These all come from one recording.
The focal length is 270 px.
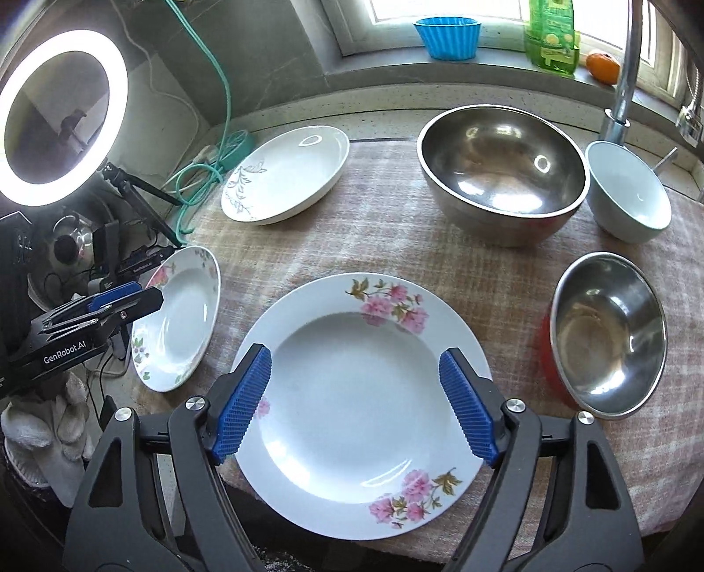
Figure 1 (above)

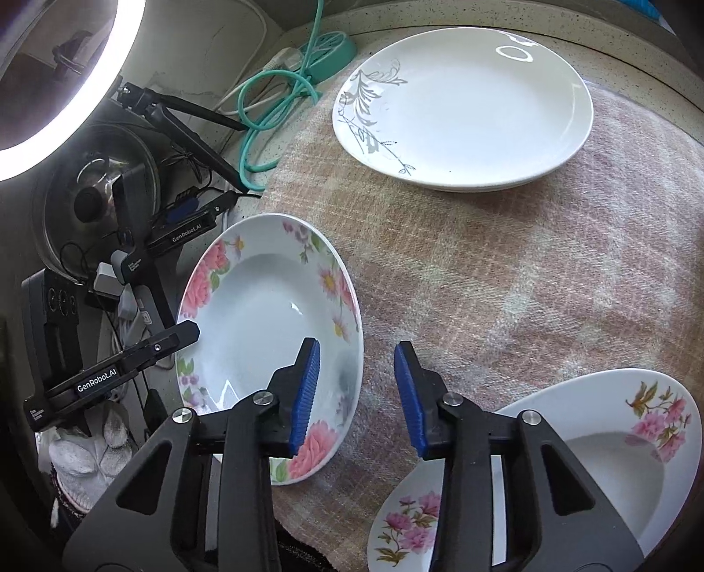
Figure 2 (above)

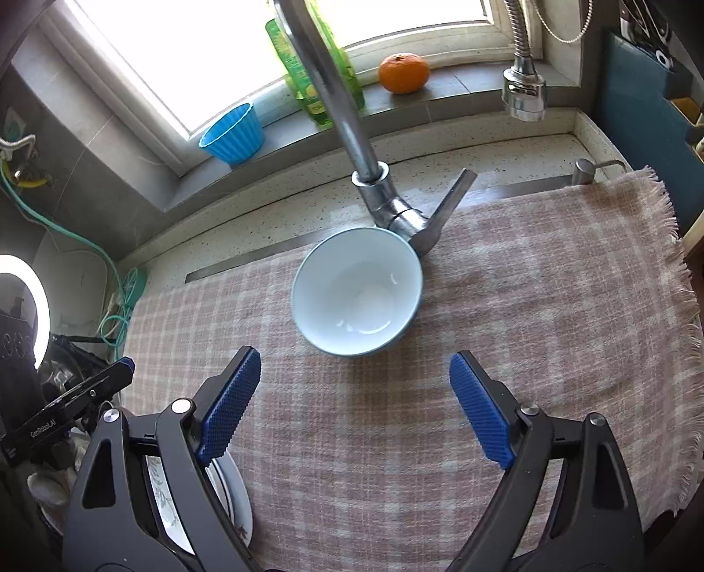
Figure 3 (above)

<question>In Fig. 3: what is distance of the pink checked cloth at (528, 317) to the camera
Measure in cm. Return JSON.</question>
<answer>{"answer_cm": 20.4}</answer>
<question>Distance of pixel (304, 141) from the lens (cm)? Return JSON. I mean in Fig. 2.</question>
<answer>{"answer_cm": 20.8}</answer>
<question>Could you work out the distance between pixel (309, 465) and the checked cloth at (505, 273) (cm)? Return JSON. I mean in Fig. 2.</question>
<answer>{"answer_cm": 14.2}</answer>
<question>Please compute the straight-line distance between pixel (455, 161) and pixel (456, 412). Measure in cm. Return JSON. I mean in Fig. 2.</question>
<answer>{"answer_cm": 14.1}</answer>
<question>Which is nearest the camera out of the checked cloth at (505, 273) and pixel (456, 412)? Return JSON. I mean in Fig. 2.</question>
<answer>{"answer": "pixel (456, 412)"}</answer>
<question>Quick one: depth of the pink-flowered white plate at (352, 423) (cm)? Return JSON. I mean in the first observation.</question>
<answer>{"answer_cm": 17.6}</answer>
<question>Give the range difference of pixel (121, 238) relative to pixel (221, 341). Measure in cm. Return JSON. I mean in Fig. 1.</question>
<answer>{"answer_cm": 24.6}</answer>
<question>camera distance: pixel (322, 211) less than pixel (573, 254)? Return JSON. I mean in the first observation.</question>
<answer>{"answer": false}</answer>
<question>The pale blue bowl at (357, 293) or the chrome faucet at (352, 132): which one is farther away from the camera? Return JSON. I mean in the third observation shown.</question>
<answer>{"answer": "pale blue bowl"}</answer>
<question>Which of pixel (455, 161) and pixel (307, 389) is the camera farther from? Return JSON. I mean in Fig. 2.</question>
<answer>{"answer": "pixel (455, 161)"}</answer>
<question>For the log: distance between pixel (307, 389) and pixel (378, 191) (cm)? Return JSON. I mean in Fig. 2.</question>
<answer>{"answer_cm": 12.9}</answer>
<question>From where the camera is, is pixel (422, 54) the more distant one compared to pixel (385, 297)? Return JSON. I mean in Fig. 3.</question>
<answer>{"answer": true}</answer>
